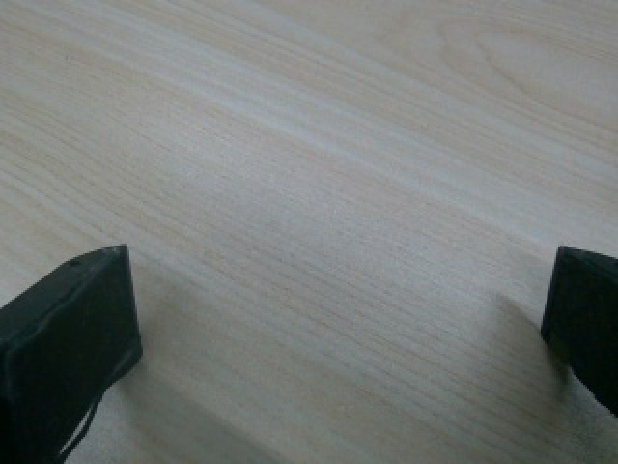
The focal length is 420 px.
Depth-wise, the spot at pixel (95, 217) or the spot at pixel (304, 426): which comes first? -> spot at pixel (304, 426)
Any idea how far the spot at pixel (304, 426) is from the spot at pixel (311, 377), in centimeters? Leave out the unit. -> 1.0
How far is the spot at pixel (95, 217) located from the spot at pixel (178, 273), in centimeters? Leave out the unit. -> 2.9
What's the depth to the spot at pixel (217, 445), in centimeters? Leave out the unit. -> 8.6
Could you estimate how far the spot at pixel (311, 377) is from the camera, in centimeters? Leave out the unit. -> 9.3
